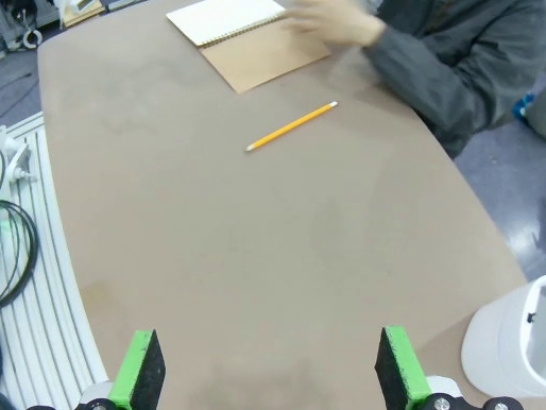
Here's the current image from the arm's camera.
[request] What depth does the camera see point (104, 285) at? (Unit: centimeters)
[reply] About 46.6 cm.
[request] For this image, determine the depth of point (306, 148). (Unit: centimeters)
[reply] About 57.9 cm.
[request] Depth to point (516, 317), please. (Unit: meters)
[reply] About 0.349 m.
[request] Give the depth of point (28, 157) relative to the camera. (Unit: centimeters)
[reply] About 71.4 cm.
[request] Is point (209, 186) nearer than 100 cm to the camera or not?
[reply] Yes.
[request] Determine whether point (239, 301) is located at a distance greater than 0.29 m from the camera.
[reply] Yes.
